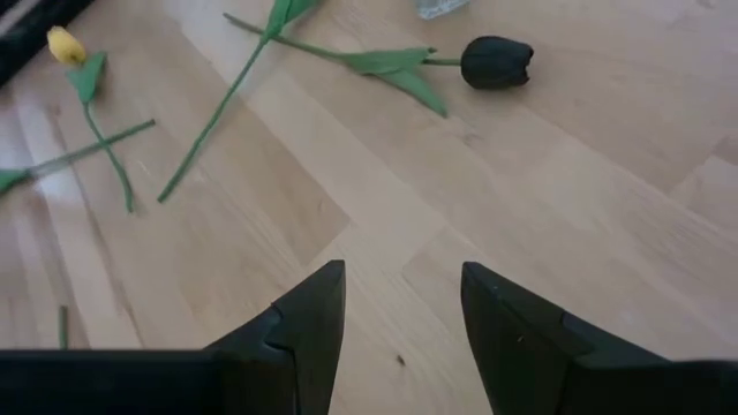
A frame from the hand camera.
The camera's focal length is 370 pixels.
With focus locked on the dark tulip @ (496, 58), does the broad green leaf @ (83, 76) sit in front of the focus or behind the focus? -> behind the focus
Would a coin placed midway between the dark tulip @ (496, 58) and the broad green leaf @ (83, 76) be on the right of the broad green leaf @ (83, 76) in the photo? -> yes
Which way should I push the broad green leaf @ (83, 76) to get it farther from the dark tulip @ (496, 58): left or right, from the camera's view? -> left
